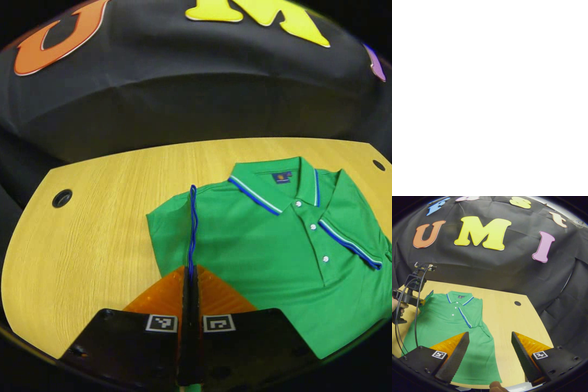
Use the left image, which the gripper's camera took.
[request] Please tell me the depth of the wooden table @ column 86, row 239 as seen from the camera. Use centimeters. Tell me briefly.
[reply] Looking through the camera, the wooden table @ column 86, row 239 is about 21.4 centimeters away.
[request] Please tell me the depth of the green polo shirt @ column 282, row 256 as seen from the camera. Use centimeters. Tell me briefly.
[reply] Looking through the camera, the green polo shirt @ column 282, row 256 is about 17.6 centimeters away.
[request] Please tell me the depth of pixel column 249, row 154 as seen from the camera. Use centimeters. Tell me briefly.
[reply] Looking through the camera, pixel column 249, row 154 is about 33.6 centimeters away.
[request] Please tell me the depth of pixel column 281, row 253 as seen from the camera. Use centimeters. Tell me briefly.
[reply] Looking through the camera, pixel column 281, row 253 is about 17.9 centimeters away.
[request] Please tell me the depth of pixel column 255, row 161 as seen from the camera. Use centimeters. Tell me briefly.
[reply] Looking through the camera, pixel column 255, row 161 is about 31.7 centimeters away.
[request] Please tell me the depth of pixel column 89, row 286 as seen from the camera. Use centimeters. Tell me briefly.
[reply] Looking through the camera, pixel column 89, row 286 is about 16.1 centimeters away.
